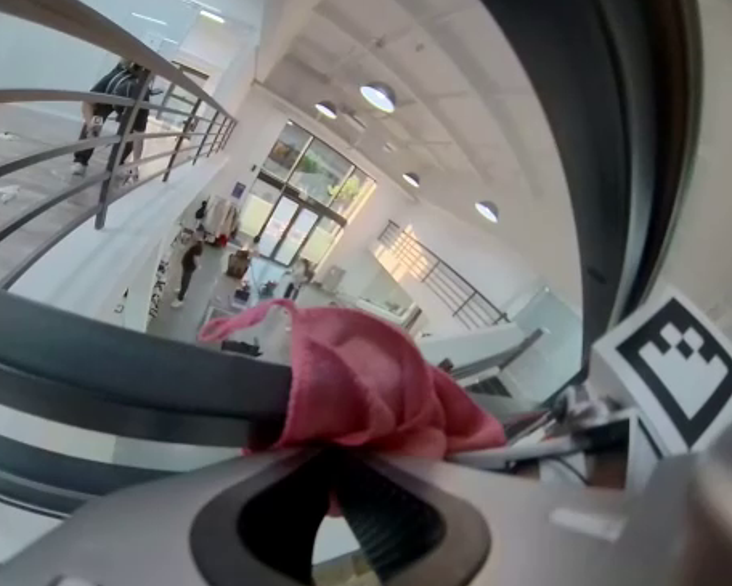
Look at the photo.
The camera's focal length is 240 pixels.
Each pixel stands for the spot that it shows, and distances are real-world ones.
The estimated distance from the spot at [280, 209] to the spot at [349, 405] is 7.7 m.
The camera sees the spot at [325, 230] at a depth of 7.9 m.
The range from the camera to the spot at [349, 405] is 0.1 m.
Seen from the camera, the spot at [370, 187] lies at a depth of 7.7 m.
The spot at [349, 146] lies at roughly 6.3 m from the camera.
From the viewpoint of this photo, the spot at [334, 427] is 0.1 m away.
